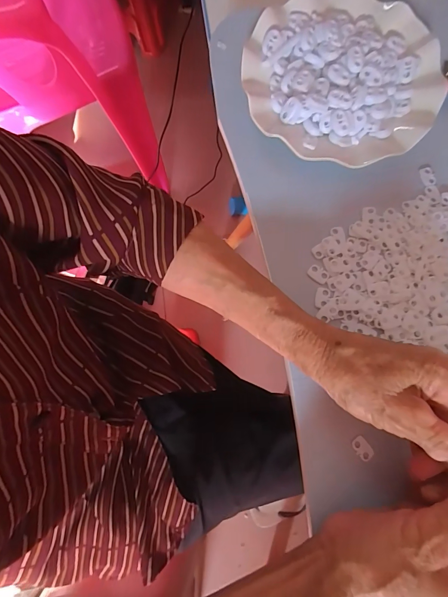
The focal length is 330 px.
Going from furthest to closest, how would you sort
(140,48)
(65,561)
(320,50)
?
(140,48), (65,561), (320,50)

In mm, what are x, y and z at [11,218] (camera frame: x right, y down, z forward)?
(-139, -53, 224)

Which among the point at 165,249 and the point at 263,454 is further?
the point at 263,454

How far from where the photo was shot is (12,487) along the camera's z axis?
235 millimetres

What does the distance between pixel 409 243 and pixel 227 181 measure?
0.770 m

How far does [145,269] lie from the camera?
11.20 inches

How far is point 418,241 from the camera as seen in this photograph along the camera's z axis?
0.283 meters

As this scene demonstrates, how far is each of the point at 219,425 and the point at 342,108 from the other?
0.354 meters

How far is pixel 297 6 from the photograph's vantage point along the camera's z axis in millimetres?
314

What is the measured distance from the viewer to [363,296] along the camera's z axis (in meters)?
0.278

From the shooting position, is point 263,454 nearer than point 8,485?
No

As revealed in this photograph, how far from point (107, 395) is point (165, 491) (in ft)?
0.407

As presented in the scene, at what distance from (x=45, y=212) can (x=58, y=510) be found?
0.825 ft

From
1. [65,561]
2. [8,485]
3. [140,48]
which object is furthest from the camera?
[140,48]

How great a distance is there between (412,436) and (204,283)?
0.173 meters

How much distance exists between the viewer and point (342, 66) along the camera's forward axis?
0.291 m

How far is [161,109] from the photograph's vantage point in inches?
55.82

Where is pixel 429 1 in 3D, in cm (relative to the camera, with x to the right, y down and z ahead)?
(20.7, -29.8, 32.9)

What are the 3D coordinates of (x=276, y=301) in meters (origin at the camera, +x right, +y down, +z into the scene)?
(0.038, 0.002, 0.239)

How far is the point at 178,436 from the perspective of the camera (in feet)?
1.250

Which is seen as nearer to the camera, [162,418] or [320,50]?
[320,50]

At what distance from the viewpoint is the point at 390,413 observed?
0.628 feet

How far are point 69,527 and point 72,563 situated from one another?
1.72 inches
